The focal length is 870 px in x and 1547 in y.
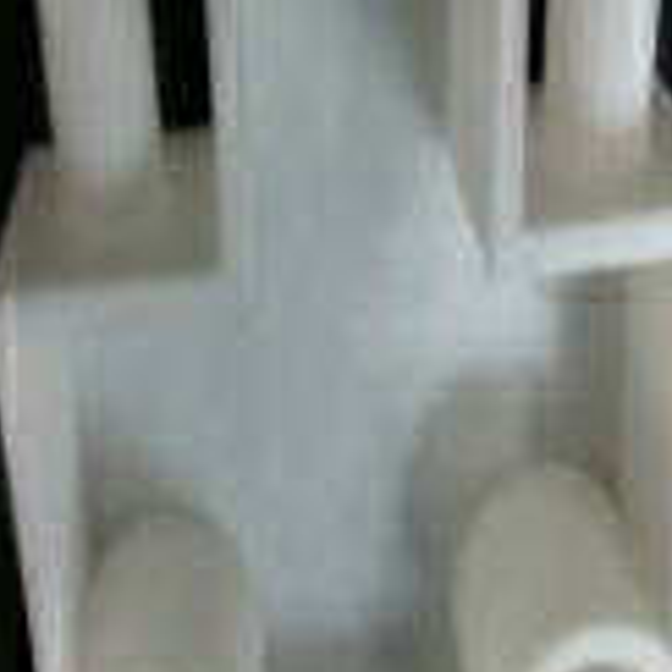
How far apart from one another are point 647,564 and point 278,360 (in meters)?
0.06

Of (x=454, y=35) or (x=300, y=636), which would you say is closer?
(x=454, y=35)

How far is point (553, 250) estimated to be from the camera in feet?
0.39

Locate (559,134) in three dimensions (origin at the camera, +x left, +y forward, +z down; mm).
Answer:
(-32, 127, -16)

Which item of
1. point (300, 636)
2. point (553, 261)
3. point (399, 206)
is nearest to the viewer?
point (553, 261)

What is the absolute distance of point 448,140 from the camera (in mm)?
137

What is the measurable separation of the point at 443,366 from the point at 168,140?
2.03 inches

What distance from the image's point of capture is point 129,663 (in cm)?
13.5

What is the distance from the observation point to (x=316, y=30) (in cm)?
13.1

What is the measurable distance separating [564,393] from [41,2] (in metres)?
0.09

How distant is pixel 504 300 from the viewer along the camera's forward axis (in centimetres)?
14.8

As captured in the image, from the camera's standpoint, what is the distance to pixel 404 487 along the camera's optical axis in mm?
156

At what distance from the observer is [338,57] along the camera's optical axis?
13.2cm

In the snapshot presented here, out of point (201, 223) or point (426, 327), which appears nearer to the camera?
point (201, 223)

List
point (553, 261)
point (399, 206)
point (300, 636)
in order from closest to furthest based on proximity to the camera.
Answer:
point (553, 261)
point (399, 206)
point (300, 636)

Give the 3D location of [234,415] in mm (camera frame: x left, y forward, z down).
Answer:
(17, 148, 8)

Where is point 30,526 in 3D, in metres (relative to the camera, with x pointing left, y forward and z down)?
(0.043, 0.123, 0.015)

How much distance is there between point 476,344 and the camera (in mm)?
150

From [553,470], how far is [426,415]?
24 millimetres

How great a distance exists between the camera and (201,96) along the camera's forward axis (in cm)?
13.6

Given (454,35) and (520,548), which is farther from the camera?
(520,548)

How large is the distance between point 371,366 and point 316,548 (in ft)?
0.07

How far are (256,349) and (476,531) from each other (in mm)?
45
